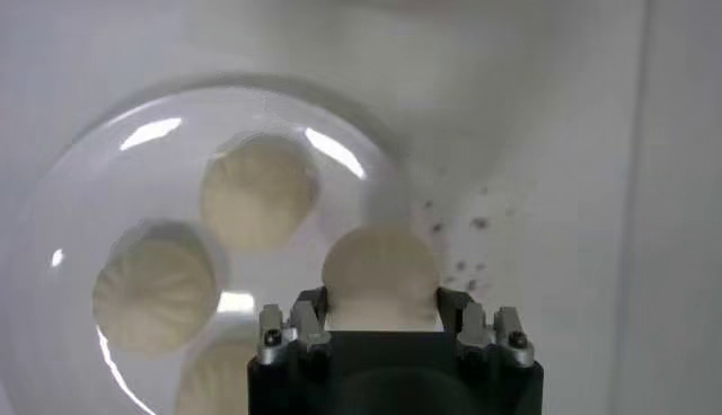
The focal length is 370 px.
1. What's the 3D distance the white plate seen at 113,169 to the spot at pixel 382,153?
24.1 centimeters
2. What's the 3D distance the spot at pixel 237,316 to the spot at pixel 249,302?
1.6 centimeters
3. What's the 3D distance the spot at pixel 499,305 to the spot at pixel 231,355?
27.5 centimeters
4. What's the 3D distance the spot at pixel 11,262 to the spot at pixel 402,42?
39.9 centimeters
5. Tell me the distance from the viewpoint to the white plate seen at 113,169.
31.0 centimeters
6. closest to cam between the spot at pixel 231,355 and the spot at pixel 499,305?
The spot at pixel 231,355
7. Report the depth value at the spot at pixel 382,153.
37.6 centimeters
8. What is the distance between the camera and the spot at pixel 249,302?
34.4 centimeters
